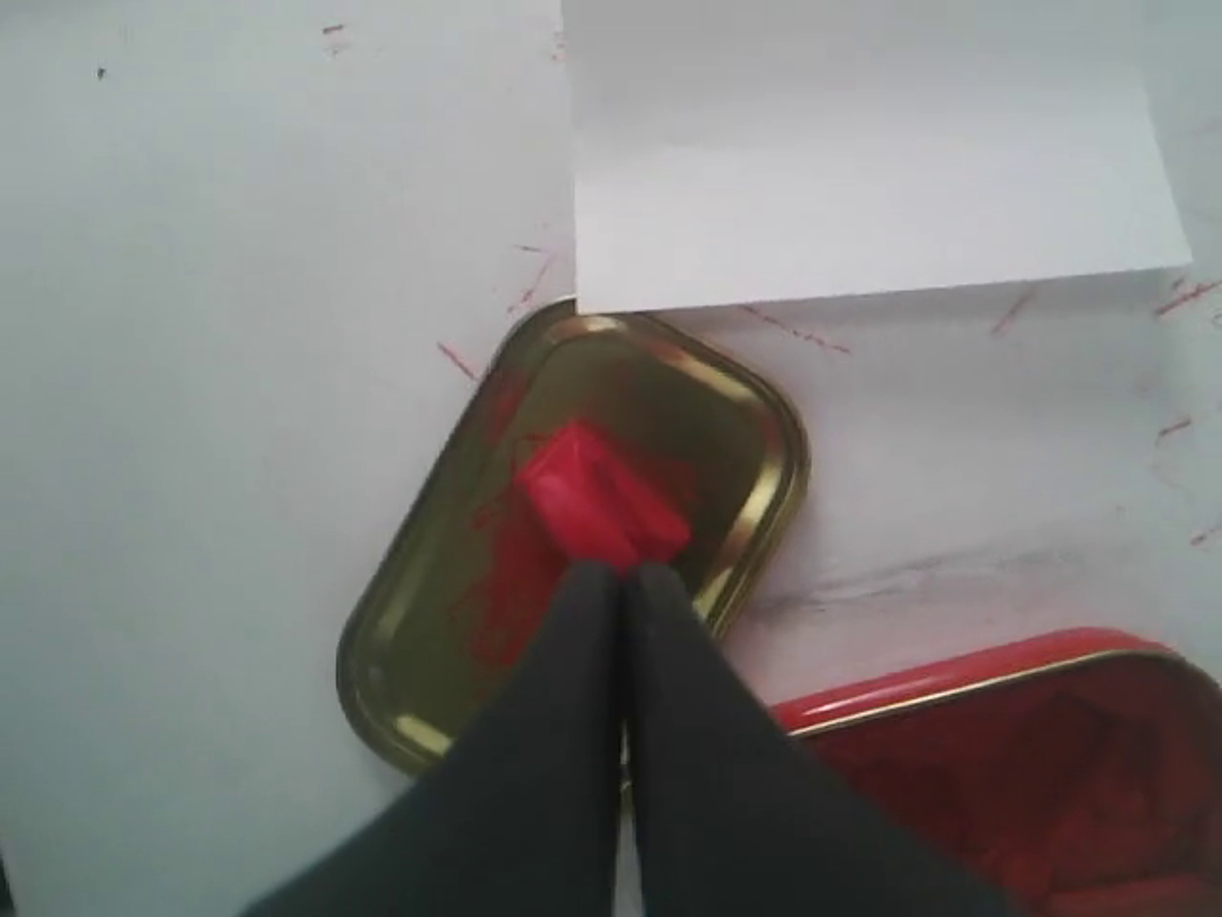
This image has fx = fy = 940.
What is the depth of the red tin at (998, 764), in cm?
22.2
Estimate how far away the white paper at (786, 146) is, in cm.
23.7
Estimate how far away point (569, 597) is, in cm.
11.4
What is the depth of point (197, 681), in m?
0.257
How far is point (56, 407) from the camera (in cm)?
25.9
